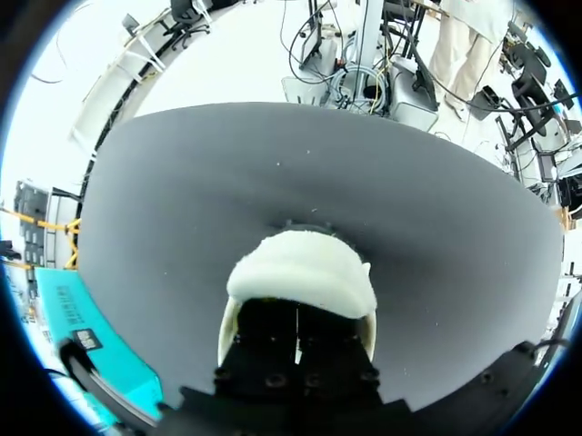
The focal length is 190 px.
Out of the spot at (376, 187) and the spot at (337, 309), the one further from the camera is the spot at (376, 187).
The distance from the camera to the spot at (369, 59) minus the distance to the spot at (148, 299) comes out to 0.448 m.
The depth of the spot at (364, 139) is 0.173 m.
